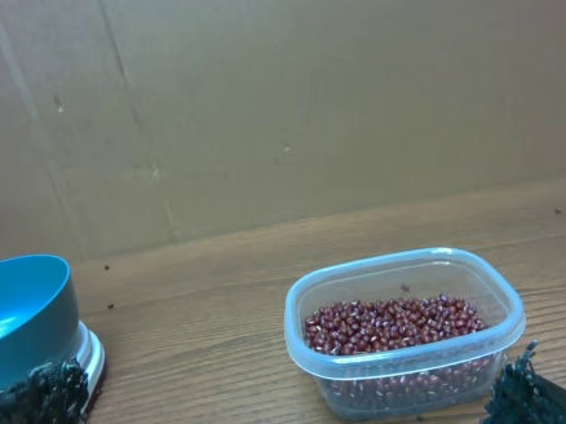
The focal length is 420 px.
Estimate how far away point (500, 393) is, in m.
0.095
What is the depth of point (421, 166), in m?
0.610
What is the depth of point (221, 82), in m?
0.549
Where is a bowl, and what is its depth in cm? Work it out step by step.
Position in the image: (420, 379)
Edge pixels: (291, 356), (524, 310)
Size in the image = √((524 - 291)² + (356 - 310)²) = 237 px
Actual size ≈ 14.7 cm
Depth = focal length · actual size / size in the image = 420 · 14.7 / 237 = 26.1 cm
